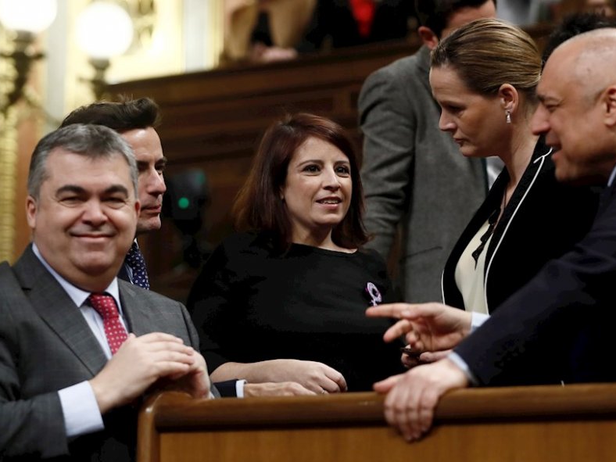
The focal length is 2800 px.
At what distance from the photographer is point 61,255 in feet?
15.9

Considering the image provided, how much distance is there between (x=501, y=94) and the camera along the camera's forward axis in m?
6.10

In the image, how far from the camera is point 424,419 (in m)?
4.09

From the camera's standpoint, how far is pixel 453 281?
6.23 metres

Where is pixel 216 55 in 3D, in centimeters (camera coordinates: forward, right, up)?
(1611, -52, 101)

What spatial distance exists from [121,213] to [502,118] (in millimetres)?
1423

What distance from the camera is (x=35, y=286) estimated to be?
4.79 metres

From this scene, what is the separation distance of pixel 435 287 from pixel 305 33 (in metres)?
6.33

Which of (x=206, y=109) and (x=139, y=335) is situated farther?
(x=206, y=109)

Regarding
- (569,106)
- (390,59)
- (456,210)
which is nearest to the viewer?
(569,106)

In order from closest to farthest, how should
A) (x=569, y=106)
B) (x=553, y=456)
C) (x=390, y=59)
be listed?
(x=553, y=456), (x=569, y=106), (x=390, y=59)

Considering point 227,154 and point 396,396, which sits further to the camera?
point 227,154

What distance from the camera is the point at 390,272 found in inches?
376

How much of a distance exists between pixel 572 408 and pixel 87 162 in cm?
126

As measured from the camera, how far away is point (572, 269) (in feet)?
14.1

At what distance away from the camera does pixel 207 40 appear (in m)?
16.2

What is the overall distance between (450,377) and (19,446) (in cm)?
71

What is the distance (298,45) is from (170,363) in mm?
9125

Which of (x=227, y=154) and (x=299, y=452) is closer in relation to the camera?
(x=299, y=452)

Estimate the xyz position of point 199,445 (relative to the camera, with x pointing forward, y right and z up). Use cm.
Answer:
(441, -17, -34)

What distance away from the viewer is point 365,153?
302 inches

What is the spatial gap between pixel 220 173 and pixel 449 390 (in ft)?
28.5

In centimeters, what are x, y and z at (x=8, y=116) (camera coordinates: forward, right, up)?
(1465, -156, 60)
